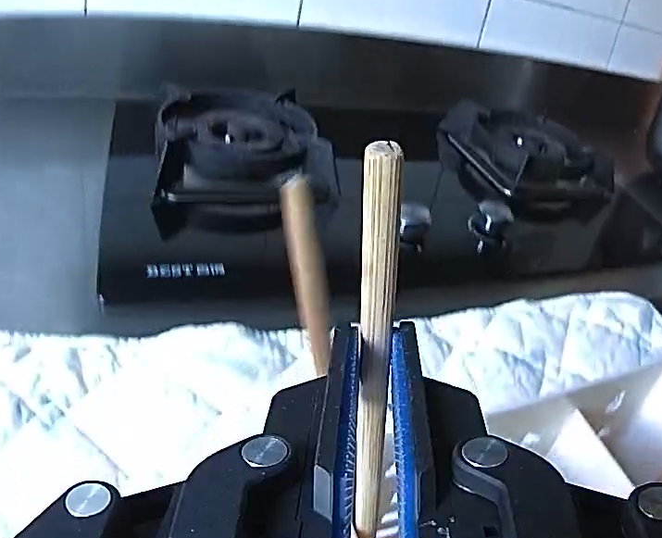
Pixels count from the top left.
State how much farther from the camera the point at column 19, row 290 is than the point at column 443, row 453. Use millimetres. Roughly is fine.
359
State how much farther from the camera the point at column 161, row 4 is than the pale bamboo chopstick located at column 378, row 338. Use millimetres. Roughly is fine.
629
State how much farther from the camera the point at column 521, row 311 is than the point at column 207, row 344. Use millimetres. Roughly is fine.
95
State how much farther from the camera the point at column 550, row 198 is than the point at column 655, row 400. Use millimetres. Roughly is fine.
478
Please compute the straight-line distance between the point at column 161, row 4 and the pale bamboo chopstick located at column 378, row 338. Use millimetres. Roughly is fine.
787
What distance is there between the point at column 19, row 290 and the point at column 550, row 198? Use millimetres. Roughly is fine.
654
The point at column 443, row 453 is how far from the point at column 521, row 311? Use millimetres. Roughly is fine.
443
